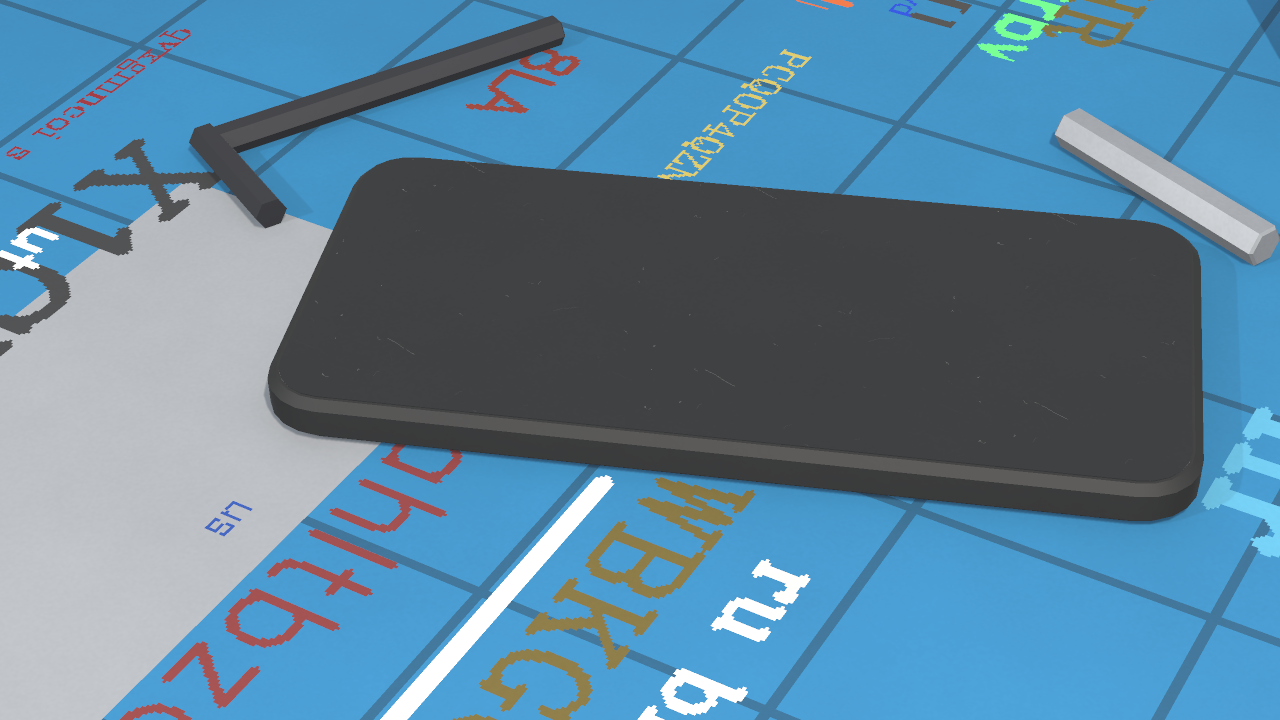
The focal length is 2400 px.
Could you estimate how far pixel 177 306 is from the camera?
0.427m

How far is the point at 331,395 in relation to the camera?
39.4 cm

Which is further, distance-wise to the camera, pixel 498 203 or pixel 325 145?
pixel 325 145

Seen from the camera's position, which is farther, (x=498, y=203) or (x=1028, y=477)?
(x=498, y=203)

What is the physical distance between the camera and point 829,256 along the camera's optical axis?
1.385ft

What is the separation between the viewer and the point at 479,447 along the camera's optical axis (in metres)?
0.392

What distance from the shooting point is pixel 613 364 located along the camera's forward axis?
1.310 feet

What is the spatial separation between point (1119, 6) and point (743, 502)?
175 millimetres

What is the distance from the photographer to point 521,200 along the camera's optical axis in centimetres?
43.7

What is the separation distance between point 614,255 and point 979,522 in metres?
0.085

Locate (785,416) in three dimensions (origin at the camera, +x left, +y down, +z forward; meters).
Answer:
(-0.024, 0.009, 0.388)

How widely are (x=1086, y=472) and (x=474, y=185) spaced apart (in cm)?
12.9

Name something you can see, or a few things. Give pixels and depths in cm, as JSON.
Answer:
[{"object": "phone", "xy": [757, 337], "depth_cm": 40.5}, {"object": "hex key", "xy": [352, 102], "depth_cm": 47.2}]

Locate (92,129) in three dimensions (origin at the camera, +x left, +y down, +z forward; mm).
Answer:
(108, -45, 472)

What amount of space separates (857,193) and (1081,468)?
0.304ft

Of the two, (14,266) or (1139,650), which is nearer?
(1139,650)

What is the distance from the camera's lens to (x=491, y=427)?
38.9cm

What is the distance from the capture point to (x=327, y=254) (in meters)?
0.425
